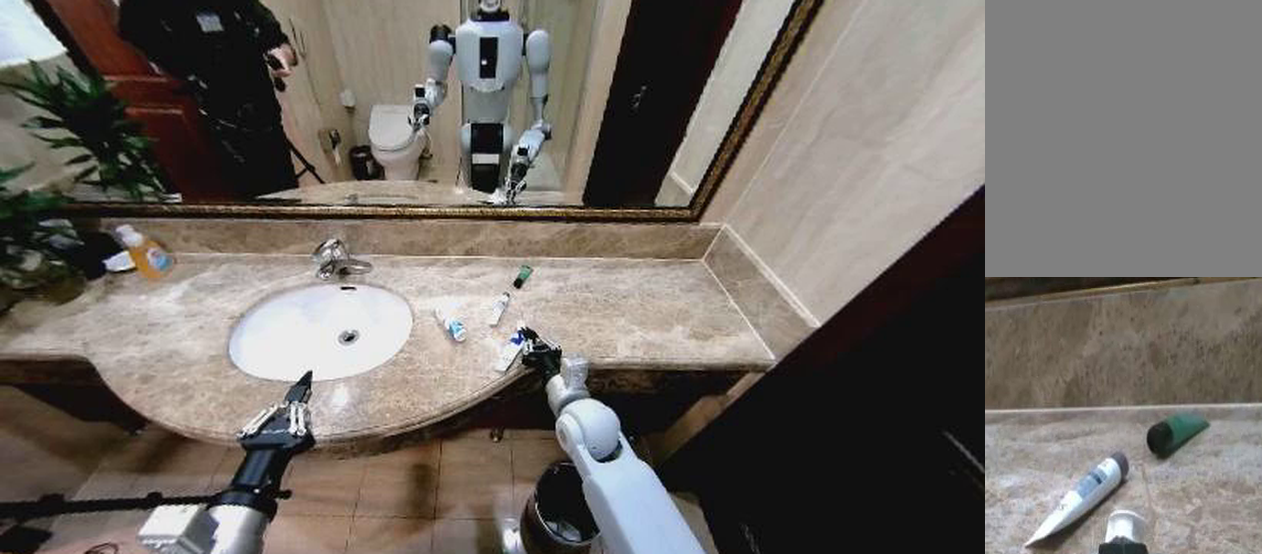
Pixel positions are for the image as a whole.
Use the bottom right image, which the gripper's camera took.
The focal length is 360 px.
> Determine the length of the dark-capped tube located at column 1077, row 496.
106 millimeters
